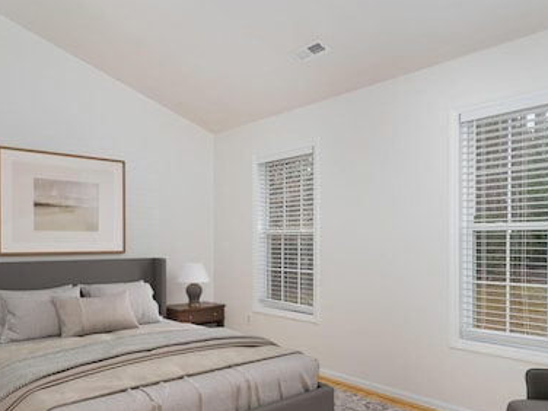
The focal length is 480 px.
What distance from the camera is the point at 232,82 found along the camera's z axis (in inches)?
177

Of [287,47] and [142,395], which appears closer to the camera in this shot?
[142,395]

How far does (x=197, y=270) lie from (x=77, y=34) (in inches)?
98.7

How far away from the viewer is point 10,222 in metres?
4.06

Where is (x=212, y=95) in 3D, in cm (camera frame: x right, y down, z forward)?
(-63, -109, 482)

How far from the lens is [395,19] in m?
3.33

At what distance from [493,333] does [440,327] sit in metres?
0.35

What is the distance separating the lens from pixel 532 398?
2.56 meters

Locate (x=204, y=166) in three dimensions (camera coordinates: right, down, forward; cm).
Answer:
(-83, -45, 564)

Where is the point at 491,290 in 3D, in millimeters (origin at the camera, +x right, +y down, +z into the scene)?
(1533, 612, 3451)

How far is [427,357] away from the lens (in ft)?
11.9

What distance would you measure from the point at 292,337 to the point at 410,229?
1717mm

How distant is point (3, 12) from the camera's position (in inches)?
162

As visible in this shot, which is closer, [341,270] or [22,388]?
[22,388]

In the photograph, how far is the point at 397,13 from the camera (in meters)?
3.28

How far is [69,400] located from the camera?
2.11 m

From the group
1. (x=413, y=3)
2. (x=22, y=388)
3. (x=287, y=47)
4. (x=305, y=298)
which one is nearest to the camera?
(x=22, y=388)

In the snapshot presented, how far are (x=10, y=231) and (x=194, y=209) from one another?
2022 mm

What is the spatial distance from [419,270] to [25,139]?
11.8 ft

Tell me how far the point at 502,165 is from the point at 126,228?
11.3 ft

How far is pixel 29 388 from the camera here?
7.31 feet

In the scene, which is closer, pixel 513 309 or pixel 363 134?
pixel 513 309

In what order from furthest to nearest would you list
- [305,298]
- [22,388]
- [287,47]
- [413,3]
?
[305,298], [287,47], [413,3], [22,388]
